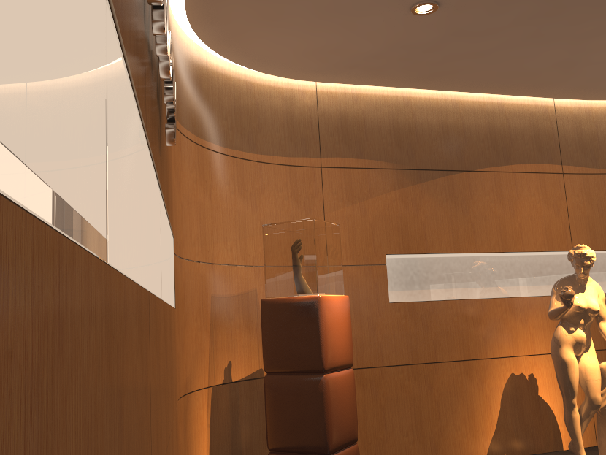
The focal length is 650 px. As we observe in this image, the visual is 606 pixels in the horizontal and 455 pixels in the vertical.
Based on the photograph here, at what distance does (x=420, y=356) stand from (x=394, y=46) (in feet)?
8.33

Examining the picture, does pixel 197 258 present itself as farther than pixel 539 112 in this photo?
No

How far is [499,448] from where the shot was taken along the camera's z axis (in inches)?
221

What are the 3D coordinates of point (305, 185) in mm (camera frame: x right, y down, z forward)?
(20, -351, 5355)

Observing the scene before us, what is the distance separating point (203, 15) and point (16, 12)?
12.8 feet

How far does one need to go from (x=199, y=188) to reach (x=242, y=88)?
108cm

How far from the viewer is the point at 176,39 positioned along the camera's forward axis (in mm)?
4233

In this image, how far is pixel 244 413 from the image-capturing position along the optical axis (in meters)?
4.68

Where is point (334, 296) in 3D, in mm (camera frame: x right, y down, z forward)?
(209, 453, 4311)

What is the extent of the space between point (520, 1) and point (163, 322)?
3.28m

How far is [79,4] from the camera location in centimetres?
71

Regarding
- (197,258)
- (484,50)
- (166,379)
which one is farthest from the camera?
(484,50)

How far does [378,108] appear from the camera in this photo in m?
5.71

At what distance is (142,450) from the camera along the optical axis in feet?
4.22

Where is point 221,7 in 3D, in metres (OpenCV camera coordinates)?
(-0.51, -1.38, 4.03)

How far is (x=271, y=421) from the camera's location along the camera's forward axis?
419 cm

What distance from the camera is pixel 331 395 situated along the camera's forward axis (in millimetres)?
4094

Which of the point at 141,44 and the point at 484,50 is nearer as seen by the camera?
the point at 141,44

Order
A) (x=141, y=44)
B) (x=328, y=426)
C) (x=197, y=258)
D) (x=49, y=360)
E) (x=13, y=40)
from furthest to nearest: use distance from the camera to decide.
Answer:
(x=197, y=258)
(x=328, y=426)
(x=141, y=44)
(x=49, y=360)
(x=13, y=40)

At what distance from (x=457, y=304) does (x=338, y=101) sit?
2036mm

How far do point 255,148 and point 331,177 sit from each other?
732 millimetres

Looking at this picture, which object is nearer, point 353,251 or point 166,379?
point 166,379

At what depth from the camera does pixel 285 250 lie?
431cm
